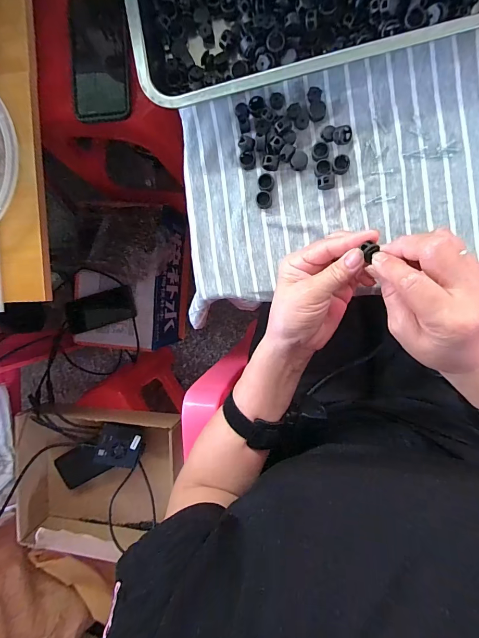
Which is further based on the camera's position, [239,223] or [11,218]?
[11,218]

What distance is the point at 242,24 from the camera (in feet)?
1.085

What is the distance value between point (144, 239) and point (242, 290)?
0.427 m

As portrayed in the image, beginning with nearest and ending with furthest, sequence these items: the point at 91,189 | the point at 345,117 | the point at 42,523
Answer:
1. the point at 345,117
2. the point at 42,523
3. the point at 91,189

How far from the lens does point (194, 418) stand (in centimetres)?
42.8

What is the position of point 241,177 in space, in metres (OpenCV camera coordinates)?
(0.003, -0.151, 0.360)

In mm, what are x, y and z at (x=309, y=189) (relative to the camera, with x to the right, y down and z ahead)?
(73, -135, 350)

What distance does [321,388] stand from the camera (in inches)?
17.64

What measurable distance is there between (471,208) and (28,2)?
1.937ft

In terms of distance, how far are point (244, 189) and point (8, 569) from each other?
918mm

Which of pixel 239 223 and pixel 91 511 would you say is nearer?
pixel 239 223

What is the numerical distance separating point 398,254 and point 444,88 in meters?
0.195

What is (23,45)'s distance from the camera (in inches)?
17.04

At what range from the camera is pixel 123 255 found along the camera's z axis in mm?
741

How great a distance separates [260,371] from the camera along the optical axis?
0.336 metres

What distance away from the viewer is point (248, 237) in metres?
0.365

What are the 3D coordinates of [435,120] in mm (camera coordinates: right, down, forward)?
(189, -191, 325)

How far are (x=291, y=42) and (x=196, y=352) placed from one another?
2.430 ft

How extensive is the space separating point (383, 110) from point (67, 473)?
81.0 cm

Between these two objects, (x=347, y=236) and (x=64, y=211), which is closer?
(x=347, y=236)

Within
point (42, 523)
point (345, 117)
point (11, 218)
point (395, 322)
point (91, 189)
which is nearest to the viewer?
point (395, 322)

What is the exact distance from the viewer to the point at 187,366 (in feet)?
3.116

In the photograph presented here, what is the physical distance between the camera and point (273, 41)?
319 mm
